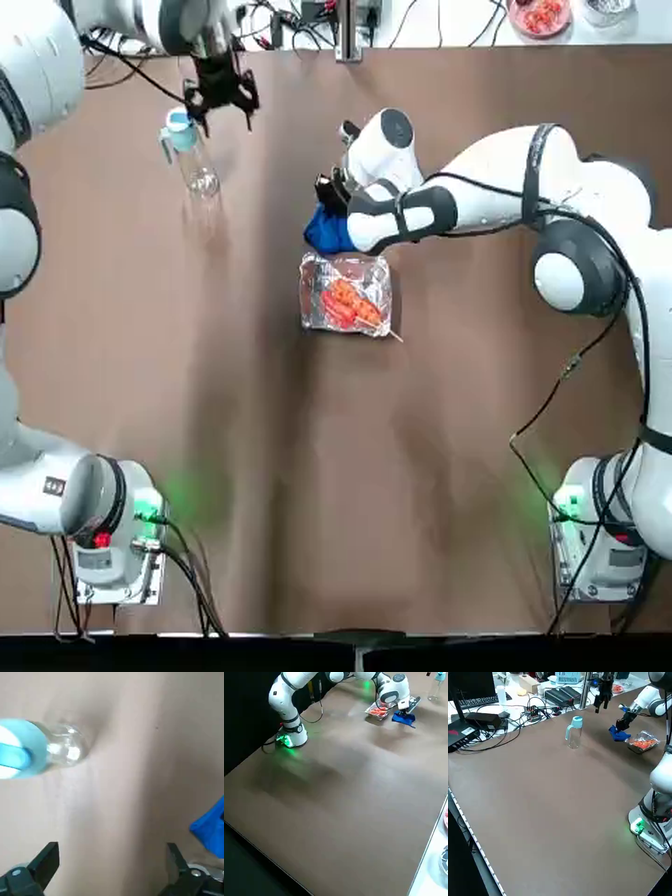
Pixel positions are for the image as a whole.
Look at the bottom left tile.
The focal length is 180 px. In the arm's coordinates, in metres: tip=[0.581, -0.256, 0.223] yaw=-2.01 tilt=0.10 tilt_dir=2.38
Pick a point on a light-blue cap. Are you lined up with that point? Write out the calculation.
Light-blue cap: pixel (7, 748)
Where the gripper would land: (124, 786)
Offset right in the picture ≈ -0.100 m
Offset up in the picture ≈ 0.082 m
Picture right, in the arm's axes = (cos(yaw), sin(yaw)) = (cos(-2.01), sin(-2.01)) = (-0.425, -0.905)
Picture up, in the arm's axes = (-sin(yaw), cos(yaw)) = (0.905, -0.425)
Move = offset right × picture right + offset up × picture up = -0.100 × (-0.425, -0.905) + 0.082 × (0.905, -0.425) = (0.117, 0.056) m
Goal = tip + move = (0.581, -0.256) + (0.117, 0.056) = (0.698, -0.200) m
Distance to move = √(0.117² + 0.056²) = 0.130 m
Lined up (within 0.02 m)? 0.130 ≥ 0.02, so no
